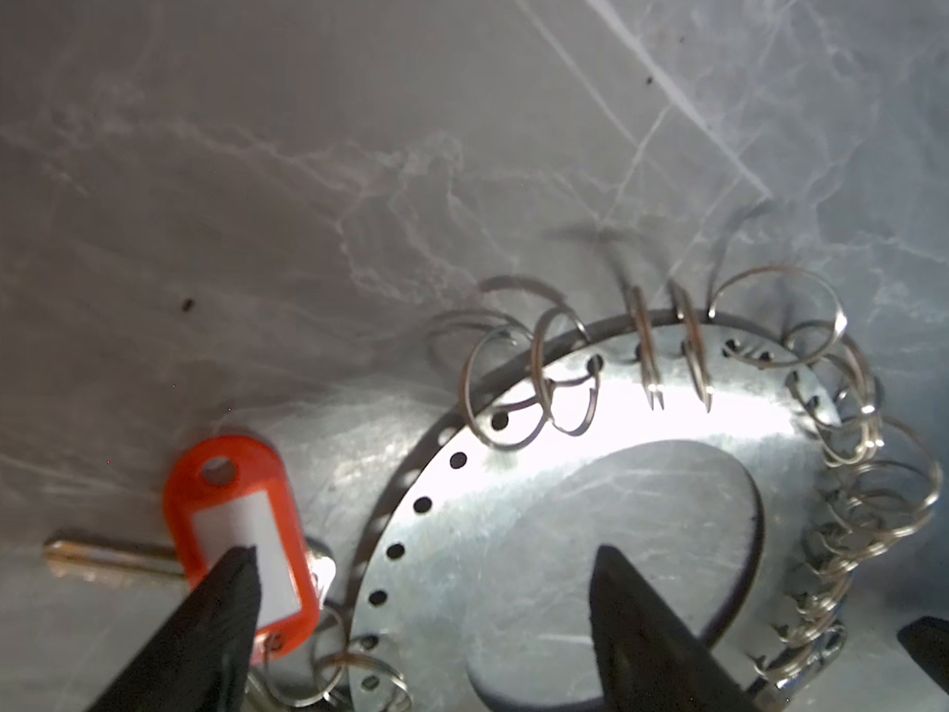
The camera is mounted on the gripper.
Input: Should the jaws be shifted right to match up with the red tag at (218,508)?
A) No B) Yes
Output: A
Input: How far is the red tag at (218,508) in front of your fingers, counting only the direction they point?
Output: 0.8 cm
